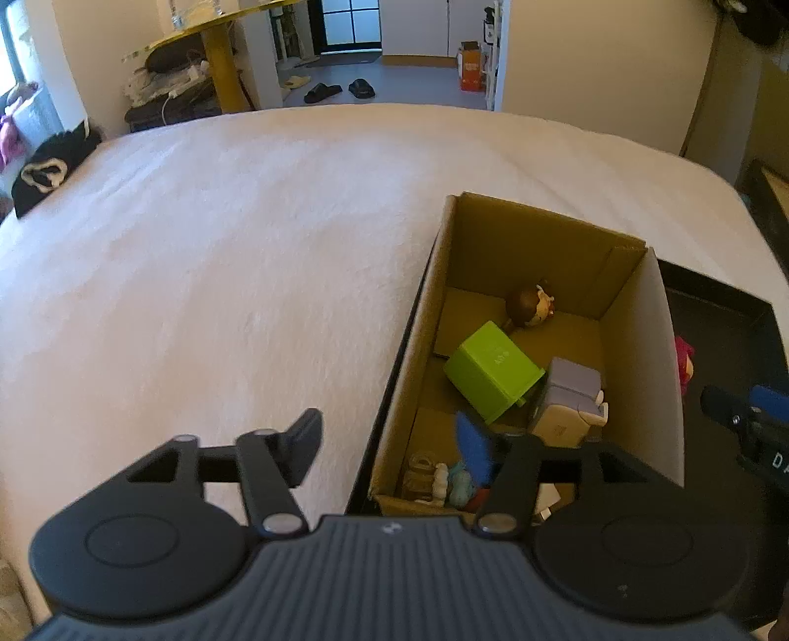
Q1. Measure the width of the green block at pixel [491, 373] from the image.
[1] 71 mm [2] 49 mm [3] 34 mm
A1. [2] 49 mm

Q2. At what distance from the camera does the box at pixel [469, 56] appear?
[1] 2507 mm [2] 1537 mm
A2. [2] 1537 mm

